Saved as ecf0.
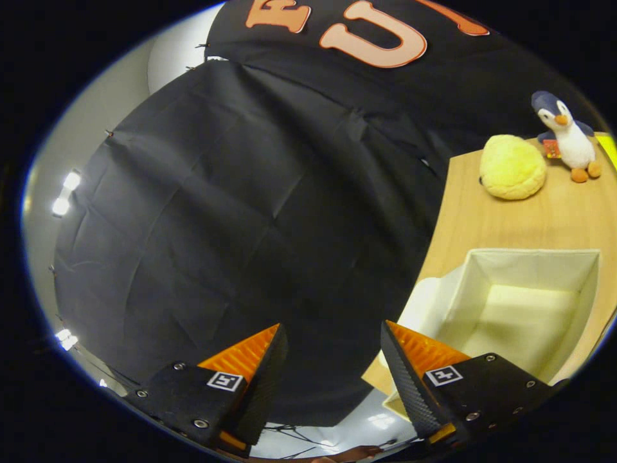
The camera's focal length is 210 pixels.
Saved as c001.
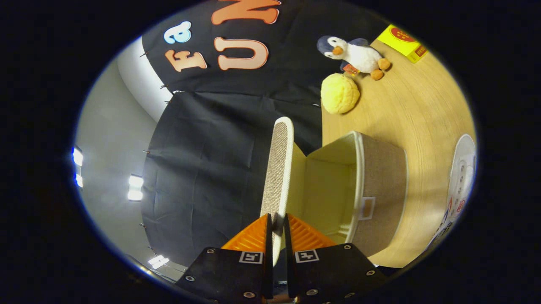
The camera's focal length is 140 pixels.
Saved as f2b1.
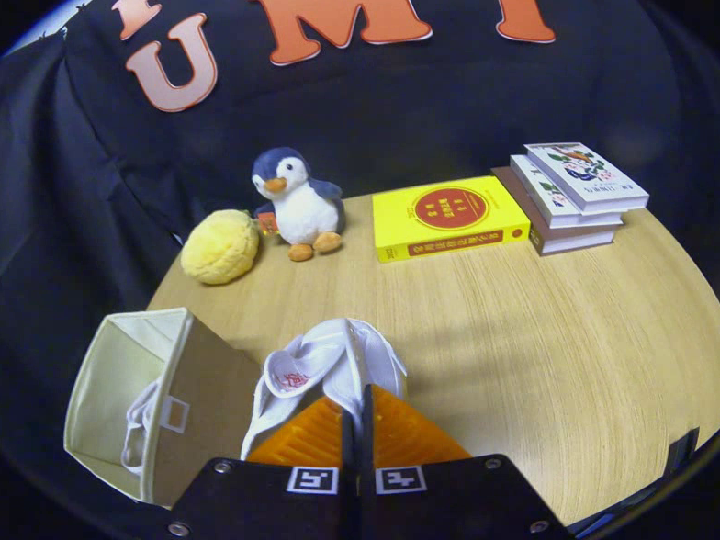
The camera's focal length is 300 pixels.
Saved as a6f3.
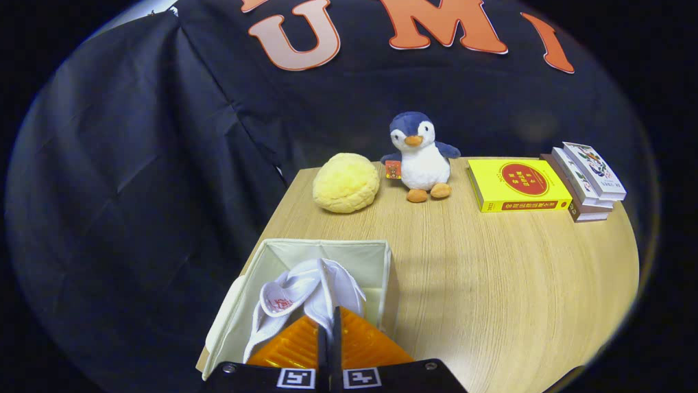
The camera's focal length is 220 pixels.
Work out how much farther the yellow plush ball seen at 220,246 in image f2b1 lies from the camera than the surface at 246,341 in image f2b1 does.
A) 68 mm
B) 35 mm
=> A) 68 mm
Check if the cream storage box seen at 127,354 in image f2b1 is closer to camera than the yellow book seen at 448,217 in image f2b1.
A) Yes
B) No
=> A) Yes
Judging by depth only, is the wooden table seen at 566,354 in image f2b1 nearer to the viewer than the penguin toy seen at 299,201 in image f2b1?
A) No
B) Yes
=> B) Yes
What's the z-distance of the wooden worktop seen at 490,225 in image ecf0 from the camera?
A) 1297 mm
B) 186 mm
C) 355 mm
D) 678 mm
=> C) 355 mm
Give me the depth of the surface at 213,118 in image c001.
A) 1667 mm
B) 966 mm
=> B) 966 mm
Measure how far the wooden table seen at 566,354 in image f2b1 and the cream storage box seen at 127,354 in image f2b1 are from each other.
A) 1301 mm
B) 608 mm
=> B) 608 mm
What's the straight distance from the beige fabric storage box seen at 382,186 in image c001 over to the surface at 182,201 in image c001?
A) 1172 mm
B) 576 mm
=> A) 1172 mm
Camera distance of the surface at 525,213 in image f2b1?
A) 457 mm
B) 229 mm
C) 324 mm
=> A) 457 mm
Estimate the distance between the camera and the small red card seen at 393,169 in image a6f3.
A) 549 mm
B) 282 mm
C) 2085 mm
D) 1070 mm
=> A) 549 mm
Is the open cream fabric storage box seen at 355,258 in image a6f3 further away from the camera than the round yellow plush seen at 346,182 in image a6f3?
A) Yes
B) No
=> B) No
